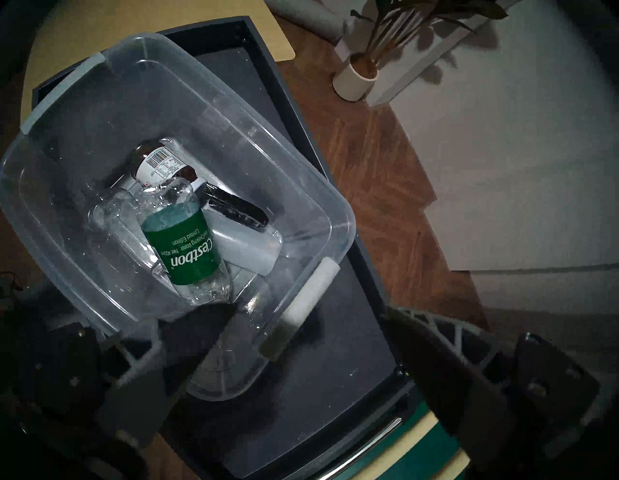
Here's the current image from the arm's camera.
<question>Let me know the depth of point (x=327, y=52).</question>
<answer>1395 mm</answer>
<question>Of point (x=148, y=230) and point (x=395, y=172), which sits deeper in the scene?</question>
<answer>Point (x=395, y=172)</answer>
<question>From the camera's viewpoint, is point (x=352, y=129) closer in than point (x=342, y=383)?</question>
<answer>No</answer>
